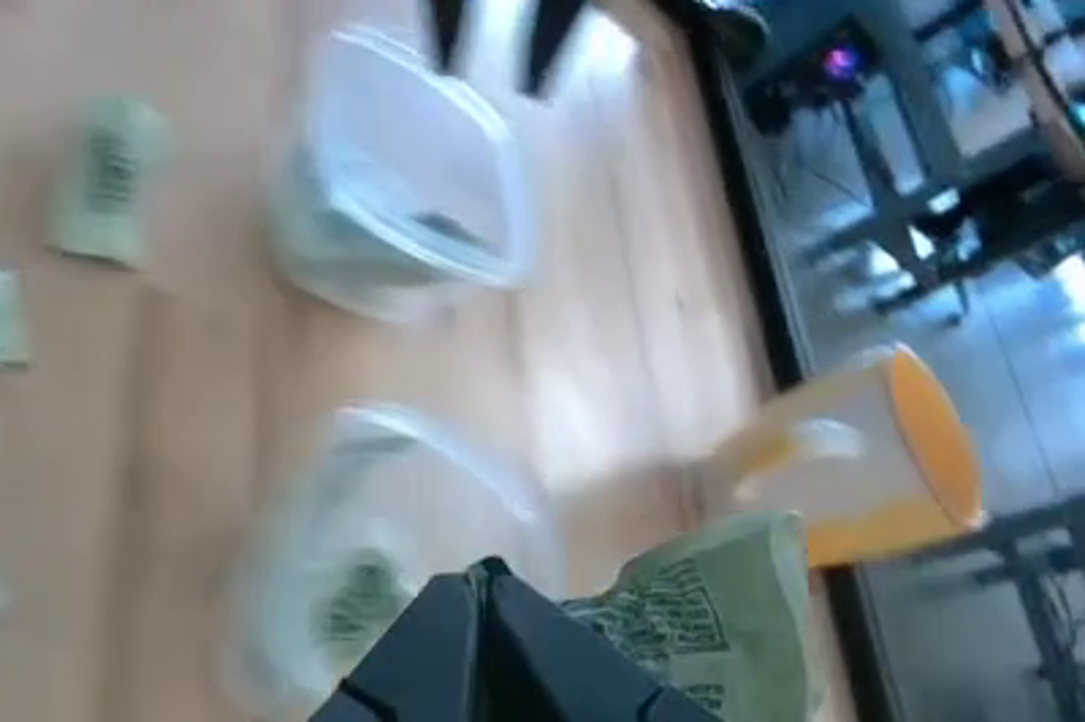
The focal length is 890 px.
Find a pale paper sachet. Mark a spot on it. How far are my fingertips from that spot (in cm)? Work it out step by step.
Where the fingertips would meet: at (500, 624), depth ≈ 10.9 cm
Pale paper sachet: at (120, 153), depth ≈ 26.4 cm
Forward = object depth - fingertip depth = 26.4 - 10.9 = 15.5 cm
Right of the fingertips ≈ -9.8 cm
Down from the fingertips ≈ -11.4 cm
Total distance = √(forward² + right² + down²) = √(15.5² + (-9.8)² + (-11.4)²) = 21.6 cm
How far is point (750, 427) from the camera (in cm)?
42.1
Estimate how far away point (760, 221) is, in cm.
58.6
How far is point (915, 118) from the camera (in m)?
3.050
